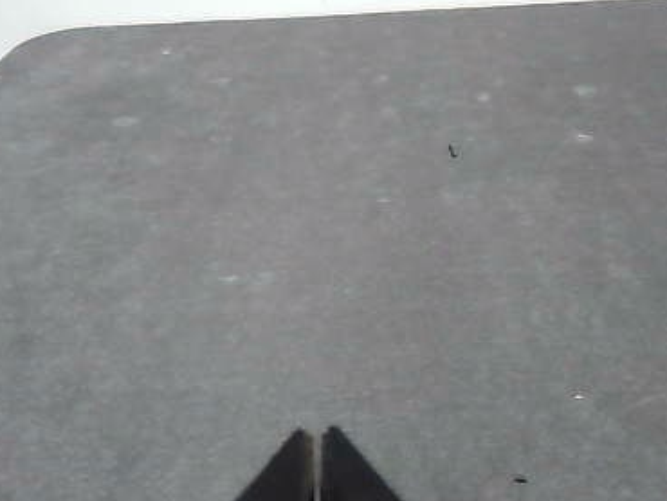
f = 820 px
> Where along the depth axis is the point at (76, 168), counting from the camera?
roughly 491 mm
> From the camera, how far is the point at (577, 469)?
roughly 273 mm
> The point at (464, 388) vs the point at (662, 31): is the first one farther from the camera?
no
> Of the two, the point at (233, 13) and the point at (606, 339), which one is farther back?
the point at (233, 13)
